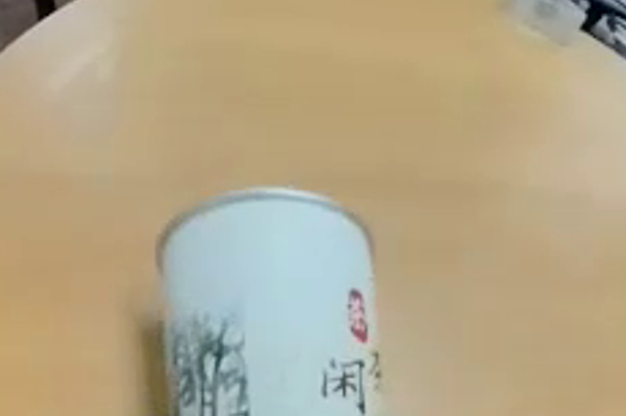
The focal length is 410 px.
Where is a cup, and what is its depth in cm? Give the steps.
Position in the image: (268, 275)
Edges: (171, 381), (380, 363)
Apparent size = √((380 - 171)² + (381 - 363)²) = 210 px
True size ≈ 5.2 cm
Depth = focal length · true size / apparent size = 410 · 5.2 / 210 = 10.2 cm
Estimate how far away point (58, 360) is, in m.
0.14
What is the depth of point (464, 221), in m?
0.23
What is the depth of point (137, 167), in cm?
20.6
